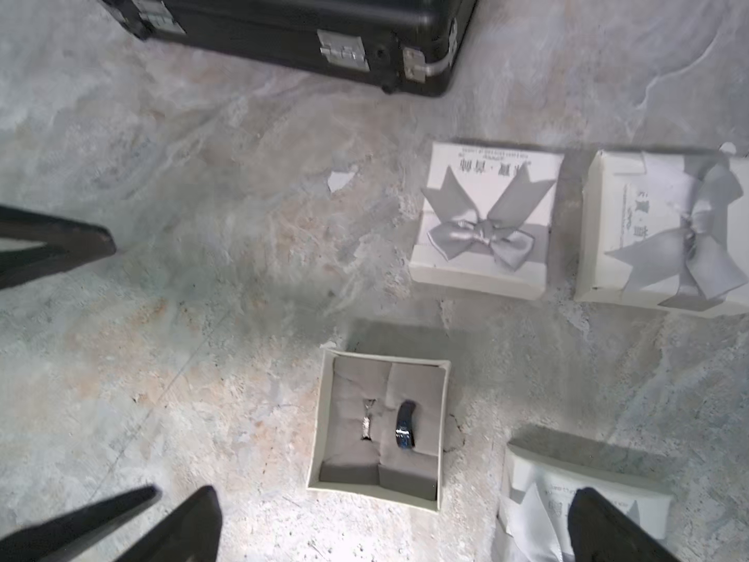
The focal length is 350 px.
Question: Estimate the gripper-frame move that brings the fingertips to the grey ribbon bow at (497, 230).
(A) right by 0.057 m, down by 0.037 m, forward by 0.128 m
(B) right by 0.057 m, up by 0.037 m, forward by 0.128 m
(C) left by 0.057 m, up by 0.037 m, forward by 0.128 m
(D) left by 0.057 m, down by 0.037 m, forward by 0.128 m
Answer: (B)

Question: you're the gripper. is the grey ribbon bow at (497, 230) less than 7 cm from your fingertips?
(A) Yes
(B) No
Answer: (B)

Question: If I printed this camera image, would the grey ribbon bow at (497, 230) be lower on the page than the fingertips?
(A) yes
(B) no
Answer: (B)

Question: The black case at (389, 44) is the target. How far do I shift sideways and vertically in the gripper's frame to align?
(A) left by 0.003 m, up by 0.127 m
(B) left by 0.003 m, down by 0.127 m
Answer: (A)

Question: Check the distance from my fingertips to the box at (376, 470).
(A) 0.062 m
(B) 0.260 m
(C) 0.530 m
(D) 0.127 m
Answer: (D)

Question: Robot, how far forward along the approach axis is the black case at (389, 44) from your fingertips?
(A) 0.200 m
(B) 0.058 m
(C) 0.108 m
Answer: (A)

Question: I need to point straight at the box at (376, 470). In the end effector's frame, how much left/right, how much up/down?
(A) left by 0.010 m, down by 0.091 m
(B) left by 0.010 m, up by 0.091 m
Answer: (A)

